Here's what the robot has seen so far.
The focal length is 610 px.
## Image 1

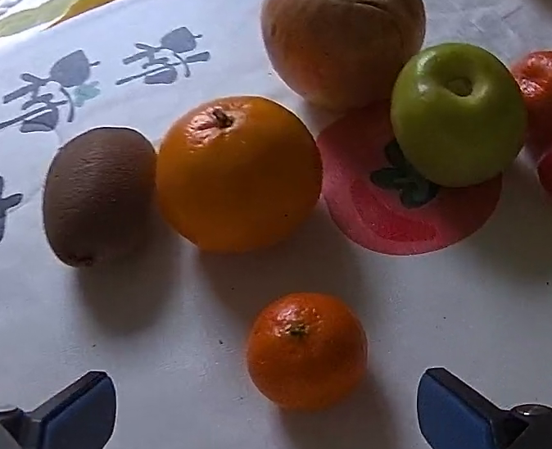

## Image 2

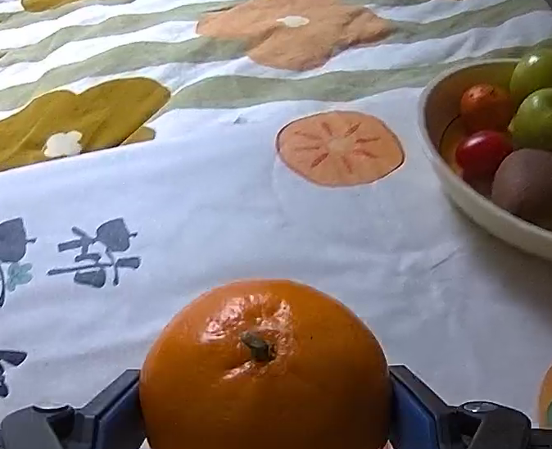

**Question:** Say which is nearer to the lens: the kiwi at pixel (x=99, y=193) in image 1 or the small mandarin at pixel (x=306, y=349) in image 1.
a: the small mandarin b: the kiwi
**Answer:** a

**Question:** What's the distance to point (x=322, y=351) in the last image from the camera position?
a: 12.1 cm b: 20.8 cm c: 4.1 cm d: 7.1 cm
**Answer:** a

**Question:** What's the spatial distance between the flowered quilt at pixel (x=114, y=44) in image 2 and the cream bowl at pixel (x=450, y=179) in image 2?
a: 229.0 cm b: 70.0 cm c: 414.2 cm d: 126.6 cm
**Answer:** b

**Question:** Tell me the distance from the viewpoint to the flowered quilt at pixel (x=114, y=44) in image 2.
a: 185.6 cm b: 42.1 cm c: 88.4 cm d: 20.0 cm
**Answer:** c

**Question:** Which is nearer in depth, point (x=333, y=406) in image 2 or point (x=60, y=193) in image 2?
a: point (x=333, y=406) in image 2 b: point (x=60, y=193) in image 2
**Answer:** a

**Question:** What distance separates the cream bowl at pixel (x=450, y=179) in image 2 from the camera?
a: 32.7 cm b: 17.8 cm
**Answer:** a

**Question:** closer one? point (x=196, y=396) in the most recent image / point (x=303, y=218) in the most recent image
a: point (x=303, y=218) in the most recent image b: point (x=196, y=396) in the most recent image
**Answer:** b

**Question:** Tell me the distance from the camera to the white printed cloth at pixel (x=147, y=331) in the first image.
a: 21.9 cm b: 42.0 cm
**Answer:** a

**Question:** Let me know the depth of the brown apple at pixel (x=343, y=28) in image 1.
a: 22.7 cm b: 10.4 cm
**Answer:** a

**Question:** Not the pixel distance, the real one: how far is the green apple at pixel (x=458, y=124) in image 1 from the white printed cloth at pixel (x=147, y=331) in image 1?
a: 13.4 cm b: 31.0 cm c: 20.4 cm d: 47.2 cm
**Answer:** a

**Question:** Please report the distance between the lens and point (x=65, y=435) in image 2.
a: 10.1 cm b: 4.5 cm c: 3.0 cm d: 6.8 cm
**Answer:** a

